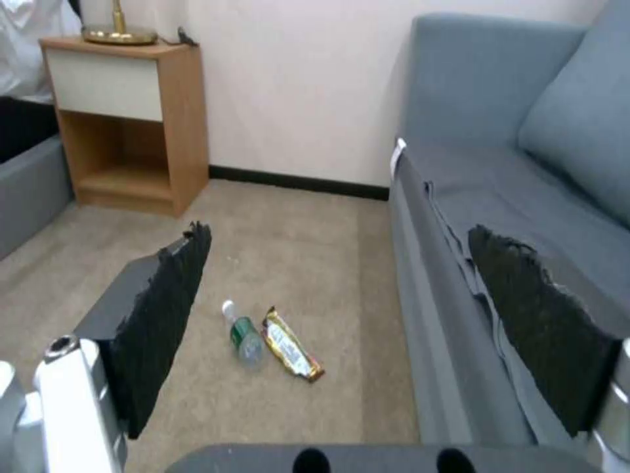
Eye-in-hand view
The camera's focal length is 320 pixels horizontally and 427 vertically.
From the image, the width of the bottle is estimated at 5.9 centimeters.
